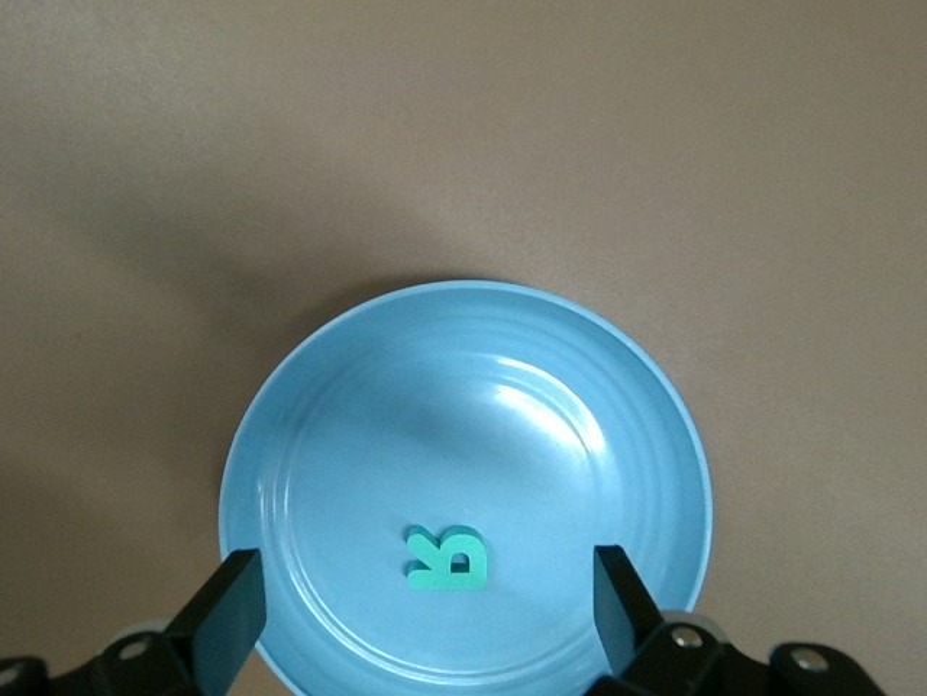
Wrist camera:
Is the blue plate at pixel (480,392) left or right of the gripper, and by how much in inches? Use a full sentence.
The off-center distance of the blue plate from the gripper centerline is 0.7 inches right.

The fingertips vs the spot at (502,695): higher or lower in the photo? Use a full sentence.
The fingertips are higher in the photo.

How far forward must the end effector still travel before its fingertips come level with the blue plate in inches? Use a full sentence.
Only counting the approach direction, the blue plate is forward of the fingertip plane by 3.1 inches.

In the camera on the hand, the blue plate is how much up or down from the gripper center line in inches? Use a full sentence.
In the gripper's frame, the blue plate sits relative to its pointing line, up or down, at 1.3 inches up.

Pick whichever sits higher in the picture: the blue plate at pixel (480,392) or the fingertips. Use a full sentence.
The blue plate at pixel (480,392) is higher in the picture.

